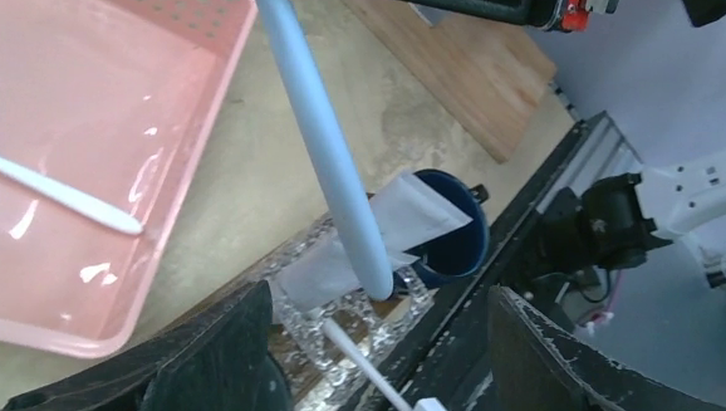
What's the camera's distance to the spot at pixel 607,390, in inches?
2.9 in
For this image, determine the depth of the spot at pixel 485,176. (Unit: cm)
62.3 cm
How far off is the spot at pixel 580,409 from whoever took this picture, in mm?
70 mm
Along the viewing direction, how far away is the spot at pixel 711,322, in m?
0.748 m
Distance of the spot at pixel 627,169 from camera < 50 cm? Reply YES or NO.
NO
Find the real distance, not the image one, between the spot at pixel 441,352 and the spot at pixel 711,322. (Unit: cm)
50.0 cm
